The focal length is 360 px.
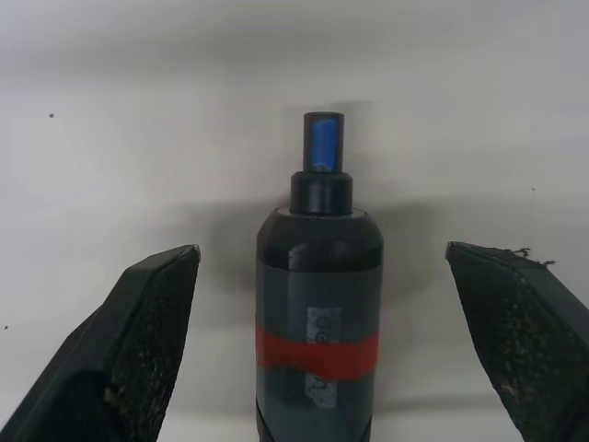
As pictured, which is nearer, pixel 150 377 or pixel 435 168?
pixel 150 377

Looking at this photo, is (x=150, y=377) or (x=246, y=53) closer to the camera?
(x=150, y=377)

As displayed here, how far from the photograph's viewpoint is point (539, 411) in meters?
0.065

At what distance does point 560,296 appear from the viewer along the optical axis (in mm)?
65

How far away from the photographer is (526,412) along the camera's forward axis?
0.226ft

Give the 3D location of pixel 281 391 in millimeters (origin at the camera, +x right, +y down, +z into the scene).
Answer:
(-4, 46, 98)

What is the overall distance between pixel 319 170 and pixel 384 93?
32 mm

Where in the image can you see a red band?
(317, 350)

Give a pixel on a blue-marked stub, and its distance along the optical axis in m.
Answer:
(322,142), 0.096 m

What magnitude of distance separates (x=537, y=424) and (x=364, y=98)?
8.8 centimetres

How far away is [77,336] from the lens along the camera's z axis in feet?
0.202

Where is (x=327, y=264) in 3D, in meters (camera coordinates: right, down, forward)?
(0.008, 0.010, 0.090)

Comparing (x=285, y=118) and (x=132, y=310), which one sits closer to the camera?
(x=132, y=310)

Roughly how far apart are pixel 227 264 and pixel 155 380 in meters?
0.048

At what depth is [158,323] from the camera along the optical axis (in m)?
0.073

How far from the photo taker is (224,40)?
0.338 feet

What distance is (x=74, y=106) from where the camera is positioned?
0.107m

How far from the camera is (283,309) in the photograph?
94 millimetres

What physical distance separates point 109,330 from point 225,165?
0.203 ft
